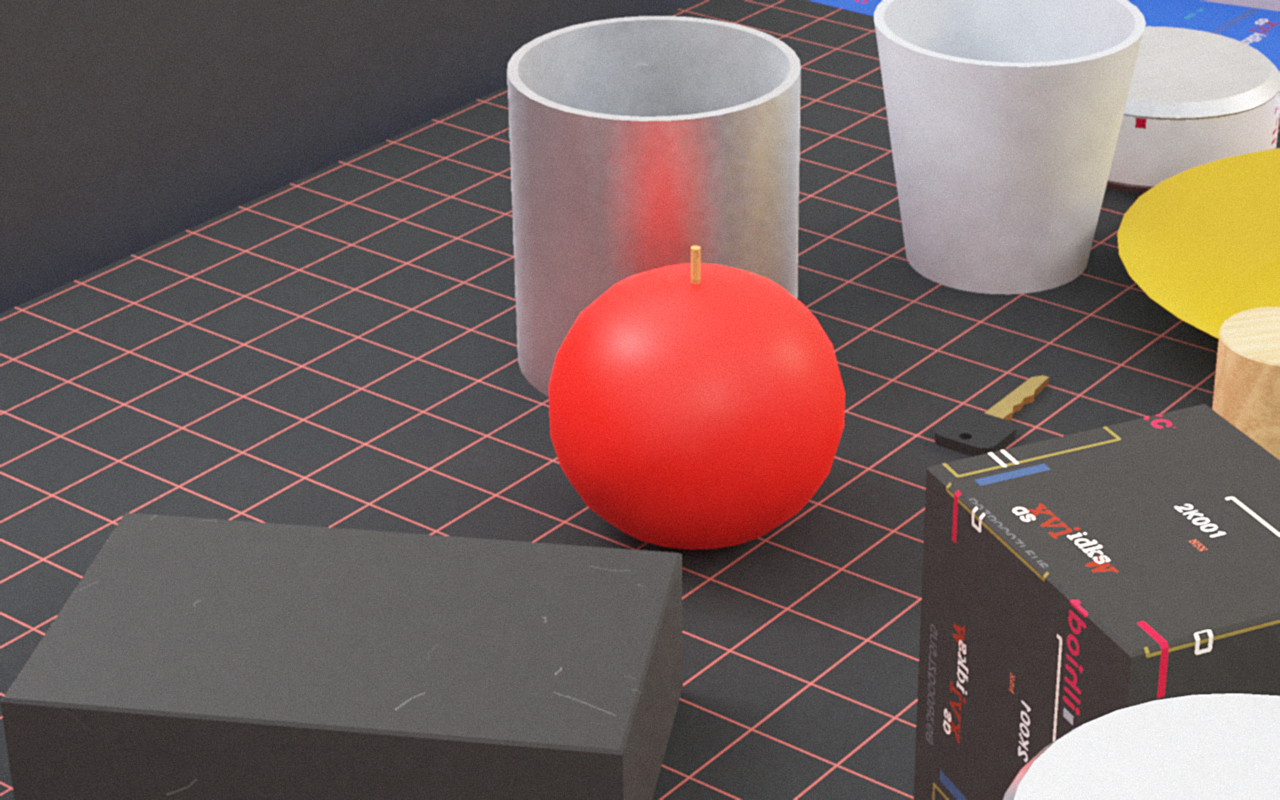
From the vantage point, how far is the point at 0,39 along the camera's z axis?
905 mm

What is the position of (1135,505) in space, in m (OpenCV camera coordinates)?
(0.097, 0.021, 0.539)

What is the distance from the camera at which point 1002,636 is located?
21.19 inches

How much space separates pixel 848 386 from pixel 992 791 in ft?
0.998

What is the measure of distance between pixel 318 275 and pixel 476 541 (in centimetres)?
25.9

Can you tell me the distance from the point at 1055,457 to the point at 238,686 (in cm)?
19.8

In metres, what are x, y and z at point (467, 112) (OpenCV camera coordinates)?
(-0.066, -0.110, 1.054)

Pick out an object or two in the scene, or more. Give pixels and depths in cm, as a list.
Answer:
- key (989, 424): 81.8 cm
- mug (646, 170): 79.3 cm

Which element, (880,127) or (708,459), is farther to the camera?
(880,127)

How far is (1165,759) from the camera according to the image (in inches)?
16.44

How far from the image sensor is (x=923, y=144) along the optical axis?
2.906ft

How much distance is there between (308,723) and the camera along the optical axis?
61.7cm

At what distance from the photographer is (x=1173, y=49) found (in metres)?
1.005

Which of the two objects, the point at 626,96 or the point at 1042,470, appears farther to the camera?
the point at 626,96

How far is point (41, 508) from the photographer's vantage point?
78.8 cm

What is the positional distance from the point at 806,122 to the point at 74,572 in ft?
1.277

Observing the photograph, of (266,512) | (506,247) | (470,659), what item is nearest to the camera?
(470,659)

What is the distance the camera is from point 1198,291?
2.890 feet
